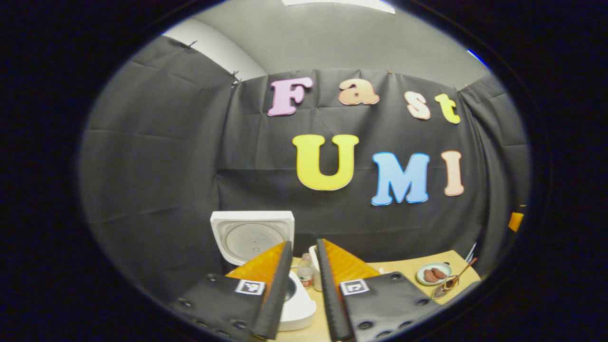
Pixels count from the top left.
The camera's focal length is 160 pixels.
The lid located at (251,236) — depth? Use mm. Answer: around 436 mm
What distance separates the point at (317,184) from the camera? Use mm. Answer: around 816 mm
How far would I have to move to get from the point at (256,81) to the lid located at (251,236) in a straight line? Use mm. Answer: around 1229 mm
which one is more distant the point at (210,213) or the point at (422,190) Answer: the point at (210,213)
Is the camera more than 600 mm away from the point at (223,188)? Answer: yes
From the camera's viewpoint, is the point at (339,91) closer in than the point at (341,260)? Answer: no
